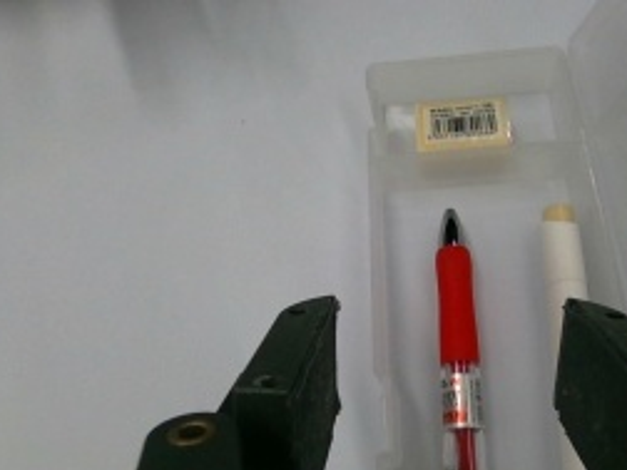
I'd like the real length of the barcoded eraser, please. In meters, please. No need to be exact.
About 0.03 meters.
